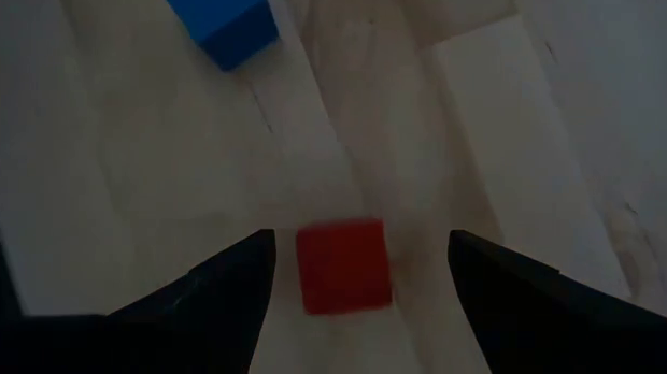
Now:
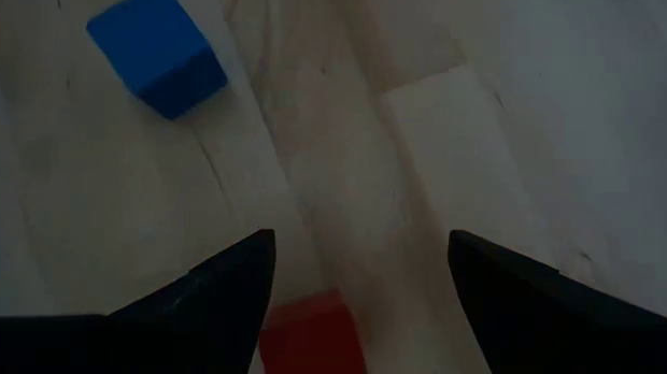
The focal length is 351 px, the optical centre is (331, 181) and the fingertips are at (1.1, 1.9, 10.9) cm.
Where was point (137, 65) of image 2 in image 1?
[199, 16]
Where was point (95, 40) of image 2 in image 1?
out of view
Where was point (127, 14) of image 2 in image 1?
out of view
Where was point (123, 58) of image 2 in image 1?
[186, 10]
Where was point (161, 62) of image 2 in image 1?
[221, 14]
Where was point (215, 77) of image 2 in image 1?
[267, 31]
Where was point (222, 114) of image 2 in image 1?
[274, 67]
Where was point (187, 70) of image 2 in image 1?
[243, 23]
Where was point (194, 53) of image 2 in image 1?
[251, 4]
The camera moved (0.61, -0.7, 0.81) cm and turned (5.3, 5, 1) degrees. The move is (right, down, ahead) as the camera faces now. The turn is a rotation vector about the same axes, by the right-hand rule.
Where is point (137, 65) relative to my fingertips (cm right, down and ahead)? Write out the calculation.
Match in image 1: (199, 16)
Lens distortion: small
Without the rotation = (199, 16) rotated by (-5.3, -5, -1) degrees = (166, 51)
Parallax in x = 166 - 137 = 29 px
Pixels from centre = 166 - 331 = -165 px
Depth = (focal length · move right - pixels from centre · move ahead) / parallax = (351 · 0.61 - (-165) · 0.81) / 29 = (214.11 - (-133.65)) / 29 = 347.76 / 29 = 12.0 cm
Right of the camera = (x - centre x) · depth / focal length = (137 - 331) · 12.0 / 351 = -6.6 cm
Down from the camera = (y - centre y) · depth / focal length = (65 - 181) · 12.0 / 351 = -4.0 cm
Offset = (right, down, depth) - fingertips = (-6.6, -4.0, 12.0) - (1.1, 1.9, 10.9) = (-7.7, -5.9, 1.1) cm
Between the fingers? no
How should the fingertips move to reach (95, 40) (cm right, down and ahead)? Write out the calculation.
Match in image 1: out of view, so can't triangulate
Depth ≈ 11.4 cm
Right of the camera ≈ -7.8 cm
Down from the camera ≈ -4.7 cm
Offset = (right, down, depth) - fingertips = (-7.8, -4.7, 11.4) - (1.1, 1.9, 10.9) = (-8.9, -6.6, 0.5) cm
Between the fingers? no
